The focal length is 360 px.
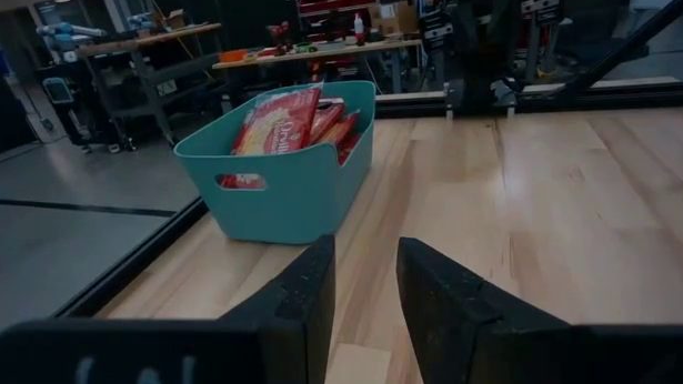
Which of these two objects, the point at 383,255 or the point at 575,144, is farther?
the point at 575,144

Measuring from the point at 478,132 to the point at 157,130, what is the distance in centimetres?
384.8

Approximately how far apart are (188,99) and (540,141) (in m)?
3.80

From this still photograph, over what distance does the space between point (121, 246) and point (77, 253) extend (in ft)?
0.89

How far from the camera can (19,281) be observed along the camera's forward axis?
195.2 cm

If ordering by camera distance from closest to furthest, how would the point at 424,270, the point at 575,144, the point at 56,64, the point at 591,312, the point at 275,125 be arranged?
the point at 424,270
the point at 591,312
the point at 275,125
the point at 575,144
the point at 56,64

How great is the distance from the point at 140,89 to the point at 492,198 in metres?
3.79

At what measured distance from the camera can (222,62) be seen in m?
3.15

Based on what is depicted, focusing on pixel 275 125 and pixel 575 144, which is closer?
pixel 275 125

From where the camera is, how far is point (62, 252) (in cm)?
214.2

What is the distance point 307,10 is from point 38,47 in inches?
113.92

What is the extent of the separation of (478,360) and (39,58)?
5.10 metres

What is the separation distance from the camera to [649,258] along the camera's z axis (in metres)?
0.32

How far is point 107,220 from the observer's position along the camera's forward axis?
2.43 m

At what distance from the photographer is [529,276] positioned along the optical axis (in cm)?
31.7

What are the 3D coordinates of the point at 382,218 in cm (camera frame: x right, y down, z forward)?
(4.9, 3.1, 43.1)

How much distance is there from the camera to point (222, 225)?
0.42 meters

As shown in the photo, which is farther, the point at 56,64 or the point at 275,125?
the point at 56,64

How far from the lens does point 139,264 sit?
0.41m

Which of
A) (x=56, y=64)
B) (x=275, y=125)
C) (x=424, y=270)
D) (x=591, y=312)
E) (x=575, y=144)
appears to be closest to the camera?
(x=424, y=270)

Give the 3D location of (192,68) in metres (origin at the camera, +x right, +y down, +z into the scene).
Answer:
(-1.432, -1.190, 3.430)

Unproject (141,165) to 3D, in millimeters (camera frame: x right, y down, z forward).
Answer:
(-1814, -237, 3229)

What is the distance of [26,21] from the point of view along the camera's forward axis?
360.6 cm
